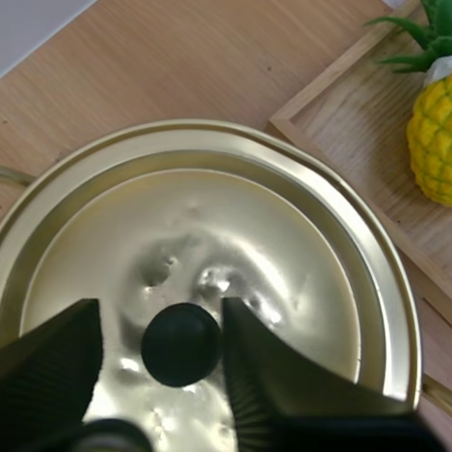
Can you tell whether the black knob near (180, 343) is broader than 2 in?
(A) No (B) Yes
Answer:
(A) No
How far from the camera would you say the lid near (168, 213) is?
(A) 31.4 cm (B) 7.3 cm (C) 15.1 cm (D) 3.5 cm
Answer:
(C) 15.1 cm
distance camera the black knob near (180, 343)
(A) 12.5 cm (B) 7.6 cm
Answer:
(A) 12.5 cm
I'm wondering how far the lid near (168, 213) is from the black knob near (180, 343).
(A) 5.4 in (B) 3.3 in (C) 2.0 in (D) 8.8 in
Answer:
(C) 2.0 in
